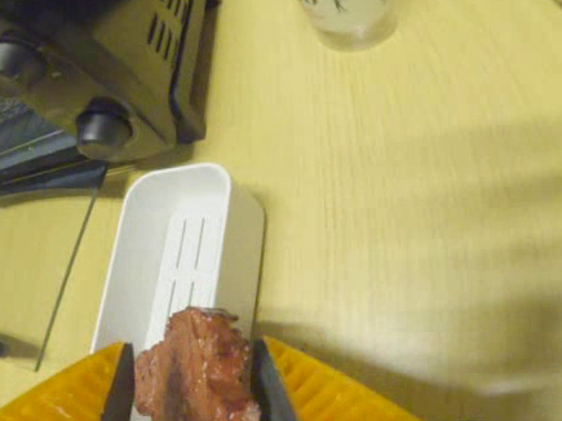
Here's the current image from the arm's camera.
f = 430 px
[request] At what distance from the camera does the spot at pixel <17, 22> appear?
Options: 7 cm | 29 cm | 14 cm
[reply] 14 cm
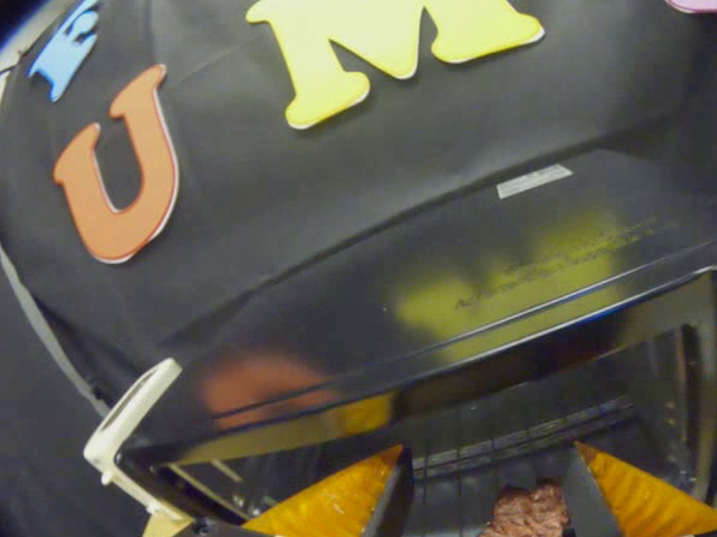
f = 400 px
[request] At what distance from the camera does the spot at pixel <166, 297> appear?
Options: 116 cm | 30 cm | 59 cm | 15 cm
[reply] 59 cm
